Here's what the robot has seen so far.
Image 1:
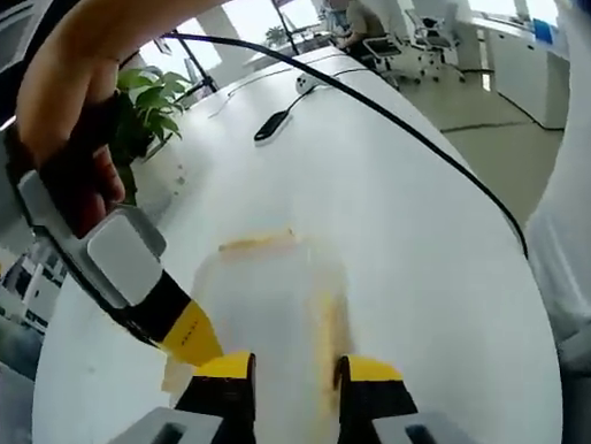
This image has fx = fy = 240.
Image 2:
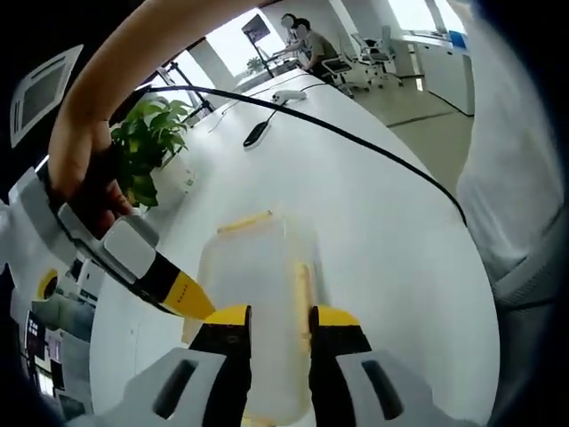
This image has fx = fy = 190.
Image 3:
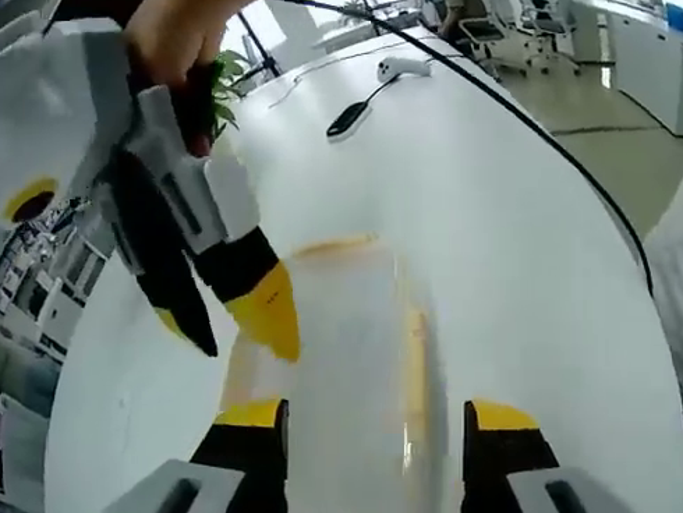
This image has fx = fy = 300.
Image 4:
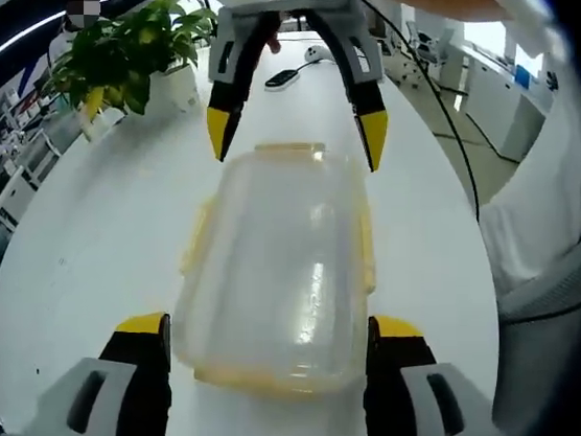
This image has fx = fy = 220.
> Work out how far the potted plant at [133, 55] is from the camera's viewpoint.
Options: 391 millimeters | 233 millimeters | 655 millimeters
233 millimeters
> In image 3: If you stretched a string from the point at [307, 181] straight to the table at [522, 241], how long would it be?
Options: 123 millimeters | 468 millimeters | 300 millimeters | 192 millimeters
300 millimeters
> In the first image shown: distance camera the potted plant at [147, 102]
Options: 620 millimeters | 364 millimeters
364 millimeters
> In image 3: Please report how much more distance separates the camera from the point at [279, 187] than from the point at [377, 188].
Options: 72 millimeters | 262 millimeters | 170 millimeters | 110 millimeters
110 millimeters
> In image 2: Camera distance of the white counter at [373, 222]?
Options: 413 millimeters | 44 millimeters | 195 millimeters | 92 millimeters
195 millimeters
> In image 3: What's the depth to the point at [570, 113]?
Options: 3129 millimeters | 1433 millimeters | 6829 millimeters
1433 millimeters
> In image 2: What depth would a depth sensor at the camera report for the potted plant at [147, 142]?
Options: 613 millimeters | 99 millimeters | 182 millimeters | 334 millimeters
334 millimeters
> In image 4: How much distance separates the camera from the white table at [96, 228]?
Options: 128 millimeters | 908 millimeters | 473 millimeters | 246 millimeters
246 millimeters
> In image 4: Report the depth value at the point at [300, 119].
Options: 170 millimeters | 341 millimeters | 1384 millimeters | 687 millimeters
341 millimeters
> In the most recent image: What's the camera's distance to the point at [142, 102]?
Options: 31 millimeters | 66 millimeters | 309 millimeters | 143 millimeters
309 millimeters
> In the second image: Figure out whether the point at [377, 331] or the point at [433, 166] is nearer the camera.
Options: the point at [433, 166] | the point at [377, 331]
the point at [377, 331]
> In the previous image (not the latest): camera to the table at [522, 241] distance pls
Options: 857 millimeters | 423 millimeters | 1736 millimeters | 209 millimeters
209 millimeters
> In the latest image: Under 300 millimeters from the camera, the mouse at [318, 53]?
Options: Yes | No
No
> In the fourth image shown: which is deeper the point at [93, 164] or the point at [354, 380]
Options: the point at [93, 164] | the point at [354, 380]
the point at [93, 164]
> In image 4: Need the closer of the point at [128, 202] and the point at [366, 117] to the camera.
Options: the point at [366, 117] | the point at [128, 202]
the point at [366, 117]
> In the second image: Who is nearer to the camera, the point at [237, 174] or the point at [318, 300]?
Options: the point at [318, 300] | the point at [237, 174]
the point at [318, 300]
